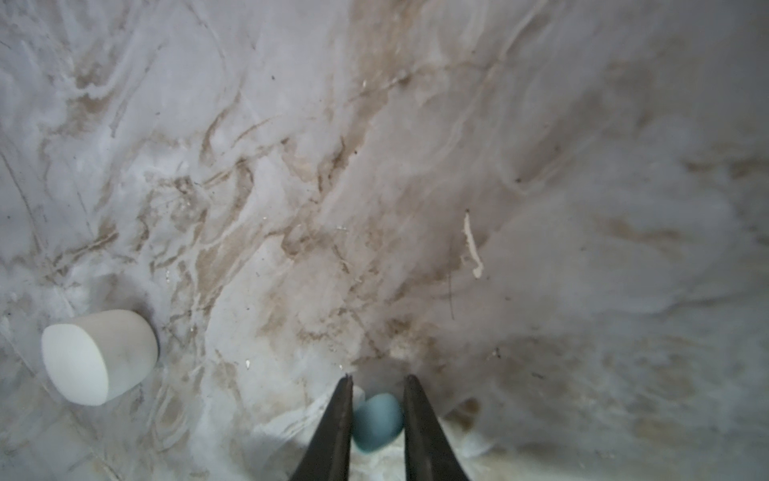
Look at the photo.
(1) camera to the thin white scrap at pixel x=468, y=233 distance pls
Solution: I'd estimate 8.2 centimeters.
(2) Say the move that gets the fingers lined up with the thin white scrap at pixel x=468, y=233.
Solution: Slide 2.7 centimeters to the right and 5.3 centimeters up.
